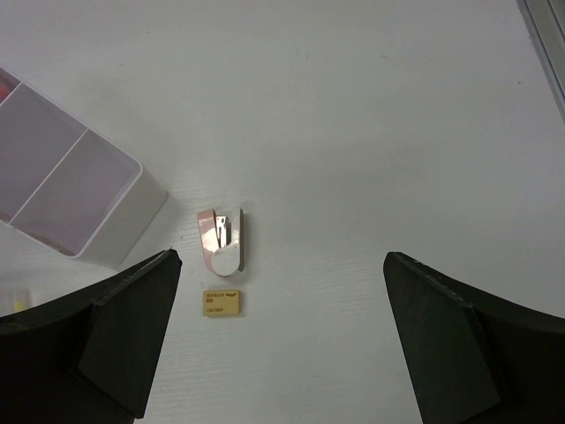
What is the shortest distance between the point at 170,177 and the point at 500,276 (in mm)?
335

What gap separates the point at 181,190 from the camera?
0.35 m

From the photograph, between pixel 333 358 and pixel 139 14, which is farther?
pixel 139 14

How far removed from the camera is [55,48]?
401mm

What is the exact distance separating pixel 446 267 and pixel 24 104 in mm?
384

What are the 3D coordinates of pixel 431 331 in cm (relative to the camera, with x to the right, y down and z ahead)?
(4.5, 3.6, 10.2)

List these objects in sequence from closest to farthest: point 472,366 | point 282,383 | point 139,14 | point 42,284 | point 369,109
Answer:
point 472,366
point 282,383
point 42,284
point 369,109
point 139,14

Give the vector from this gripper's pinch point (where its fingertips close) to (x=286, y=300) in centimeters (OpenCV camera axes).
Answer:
(0.6, 6.2, 17.1)

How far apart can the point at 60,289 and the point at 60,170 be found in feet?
0.41

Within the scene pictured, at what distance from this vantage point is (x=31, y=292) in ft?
1.06

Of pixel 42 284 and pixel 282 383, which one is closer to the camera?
pixel 282 383

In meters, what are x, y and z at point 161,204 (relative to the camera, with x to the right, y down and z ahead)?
(-0.117, -0.006, 0.344)

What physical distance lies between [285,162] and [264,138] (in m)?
0.04

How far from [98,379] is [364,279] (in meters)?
0.27

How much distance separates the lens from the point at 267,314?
31.7 cm

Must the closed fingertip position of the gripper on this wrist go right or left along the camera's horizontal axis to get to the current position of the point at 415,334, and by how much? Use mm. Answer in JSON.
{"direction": "right", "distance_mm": 45}

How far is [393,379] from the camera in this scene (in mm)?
300

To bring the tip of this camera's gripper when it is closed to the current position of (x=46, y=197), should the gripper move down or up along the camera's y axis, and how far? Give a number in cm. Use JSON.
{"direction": "up", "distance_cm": 3.1}

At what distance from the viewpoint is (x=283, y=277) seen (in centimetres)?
32.6

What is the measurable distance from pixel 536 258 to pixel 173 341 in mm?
348

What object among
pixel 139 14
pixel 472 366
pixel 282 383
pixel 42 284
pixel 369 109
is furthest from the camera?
pixel 139 14

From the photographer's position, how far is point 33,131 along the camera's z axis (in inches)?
11.21

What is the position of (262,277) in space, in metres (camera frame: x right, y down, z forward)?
(-0.016, 0.063, 0.326)

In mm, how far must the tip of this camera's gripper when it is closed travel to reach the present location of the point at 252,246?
187

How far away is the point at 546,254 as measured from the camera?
0.33 meters

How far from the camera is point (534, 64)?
1.276ft

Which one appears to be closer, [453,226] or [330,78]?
[453,226]
